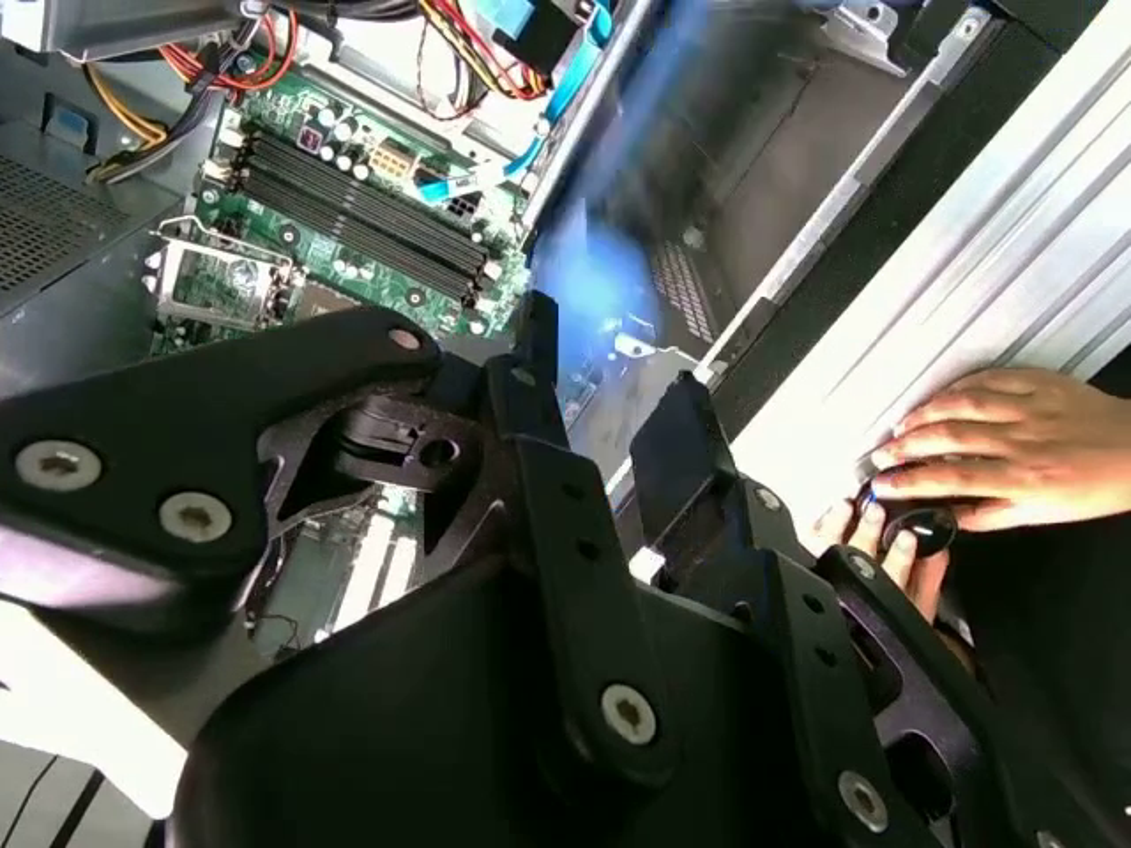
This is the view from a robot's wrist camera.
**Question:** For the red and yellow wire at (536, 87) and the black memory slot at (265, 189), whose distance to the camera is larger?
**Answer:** black memory slot

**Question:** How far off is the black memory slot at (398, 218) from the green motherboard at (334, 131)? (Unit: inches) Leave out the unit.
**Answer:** 2.0

